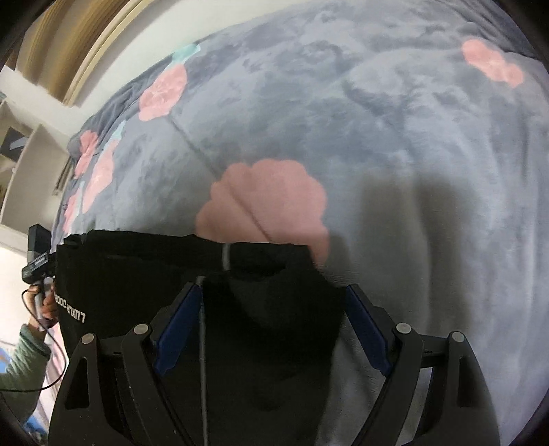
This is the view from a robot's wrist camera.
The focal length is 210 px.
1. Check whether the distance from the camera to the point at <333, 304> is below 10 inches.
Yes
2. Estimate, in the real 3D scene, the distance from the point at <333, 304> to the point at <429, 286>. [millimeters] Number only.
76
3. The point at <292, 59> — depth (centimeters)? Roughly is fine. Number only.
25
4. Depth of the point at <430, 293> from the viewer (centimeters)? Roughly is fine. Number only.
12
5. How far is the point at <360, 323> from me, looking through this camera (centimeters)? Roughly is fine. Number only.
9
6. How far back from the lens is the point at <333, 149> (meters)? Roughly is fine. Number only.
0.19
